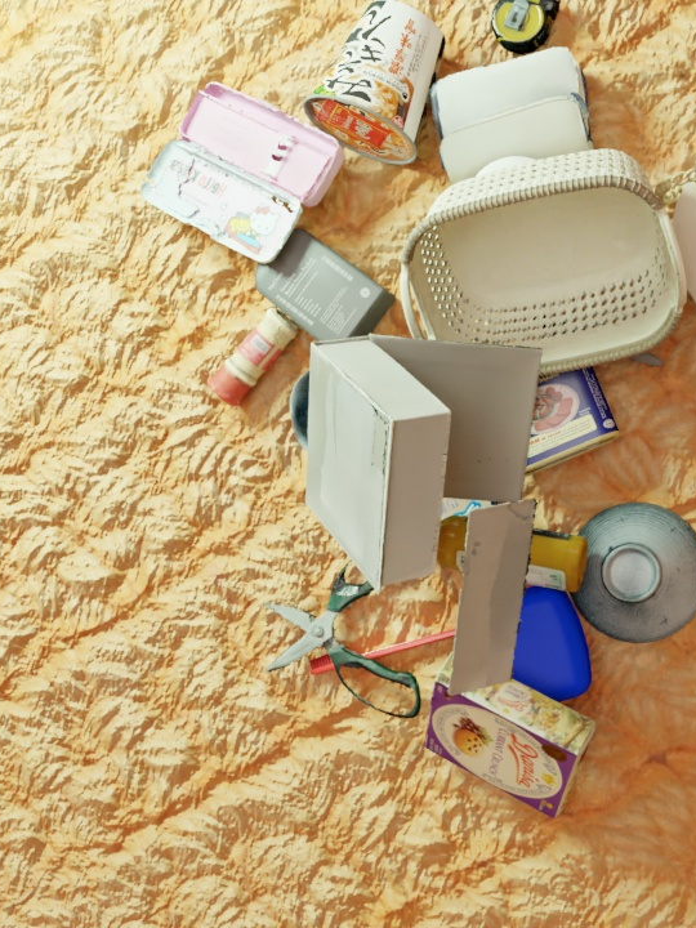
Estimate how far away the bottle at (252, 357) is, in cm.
123.9
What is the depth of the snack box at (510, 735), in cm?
110.3
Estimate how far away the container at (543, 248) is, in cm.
108.0
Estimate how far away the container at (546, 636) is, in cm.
113.0
